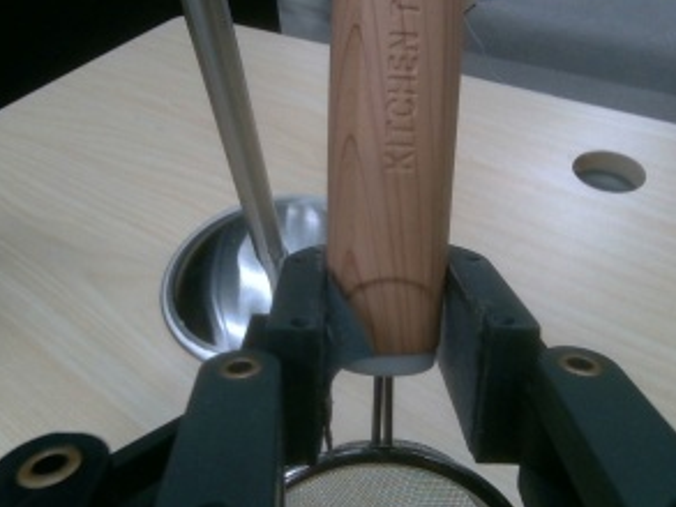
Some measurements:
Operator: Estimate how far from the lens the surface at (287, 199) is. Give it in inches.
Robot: Around 14.5 in.
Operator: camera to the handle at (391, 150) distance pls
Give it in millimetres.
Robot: That's 88 mm.
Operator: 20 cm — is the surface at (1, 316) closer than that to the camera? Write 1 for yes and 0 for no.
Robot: 0
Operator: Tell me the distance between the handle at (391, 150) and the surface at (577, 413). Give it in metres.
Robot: I get 0.051 m.
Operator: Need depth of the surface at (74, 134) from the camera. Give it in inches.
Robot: About 18.4 in.
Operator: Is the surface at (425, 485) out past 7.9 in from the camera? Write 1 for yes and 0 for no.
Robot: 0
